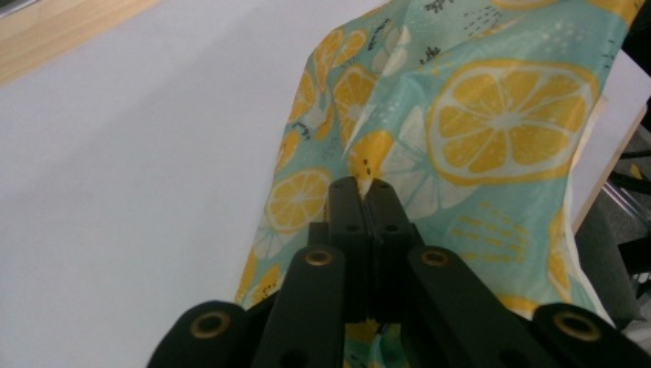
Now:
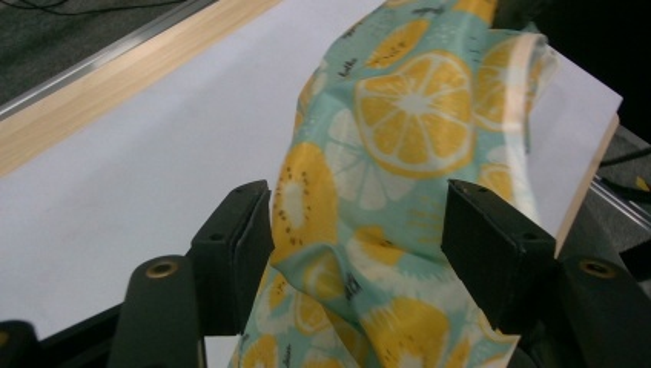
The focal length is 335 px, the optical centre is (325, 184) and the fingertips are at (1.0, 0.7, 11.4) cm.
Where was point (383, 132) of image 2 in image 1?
[459, 146]
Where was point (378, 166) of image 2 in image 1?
[439, 177]
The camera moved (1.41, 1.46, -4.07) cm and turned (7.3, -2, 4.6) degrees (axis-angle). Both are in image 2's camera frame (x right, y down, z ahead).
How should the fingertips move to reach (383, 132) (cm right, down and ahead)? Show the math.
Same point in image 1: (459, 146)
Lens distortion: small
Without the rotation = (459, 146) rotated by (-7.3, 2, -4.6) degrees = (470, 177)
Shift in x = 470 − 383 = 87 px
Pixels from centre = 470 − 325 = 145 px
Depth = (focal length × move right − pixels from centre × move ahead) ÷ shift = (335 × 1.41 − 145 × (-4.07)) ÷ 87 = (472.35 − (-590.15)) ÷ 87 = 1062.5 ÷ 87 = 12.2 cm
Right of the camera = (x − centre x) × depth ÷ focal length = (383 − 325) × 12.2 ÷ 335 = 2.1 cm
Down from the camera = (y − centre y) × depth ÷ focal length = (132 − 184) × 12.2 ÷ 335 = -1.9 cm
From the fingertips = (right, down, depth) − fingertips = (2.1, -1.9, 12.2) − (1.0, 0.7, 11.4) = (1.1, -2.6, 0.8) cm
Would the fingertips close on that exact spot? no
